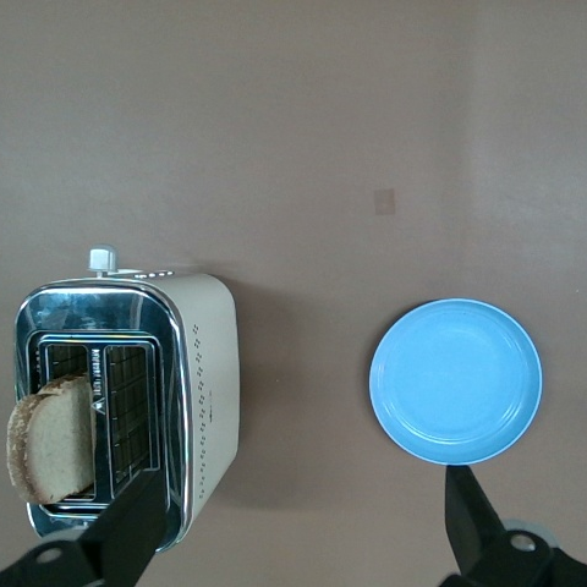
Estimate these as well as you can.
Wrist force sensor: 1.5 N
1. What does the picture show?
A top-down view of a plain surface with a silver and cream toaster holding a slice of bread, a round blue plate, and two black gripper fingers at the bottom edge.
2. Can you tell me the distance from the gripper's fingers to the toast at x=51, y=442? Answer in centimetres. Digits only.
32.3
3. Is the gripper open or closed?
The gripper is open.
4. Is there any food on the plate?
No, the plate is empty.
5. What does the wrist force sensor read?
1.5 N
